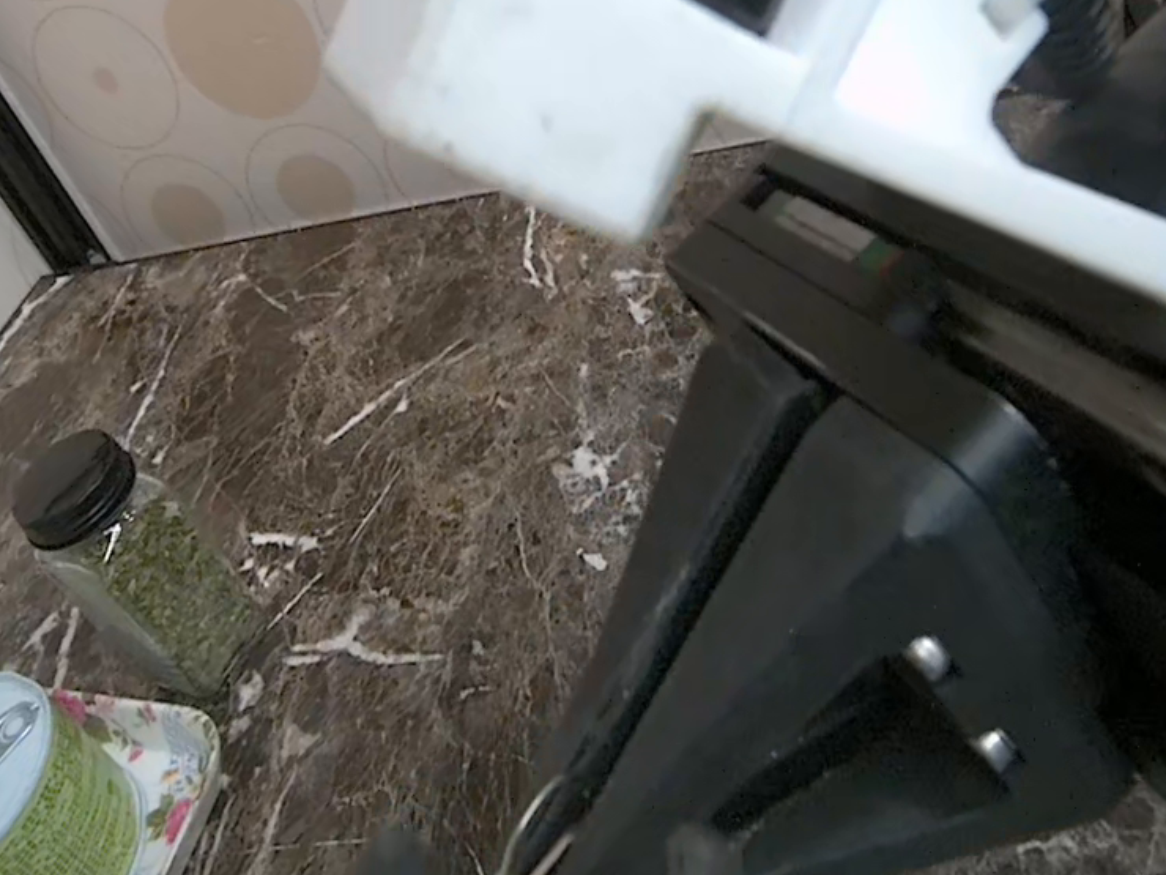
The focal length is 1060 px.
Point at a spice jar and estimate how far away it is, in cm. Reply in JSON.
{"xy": [126, 541], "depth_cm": 38.6}
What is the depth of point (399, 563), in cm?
44.5
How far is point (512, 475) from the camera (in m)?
0.459
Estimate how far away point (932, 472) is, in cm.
11.2
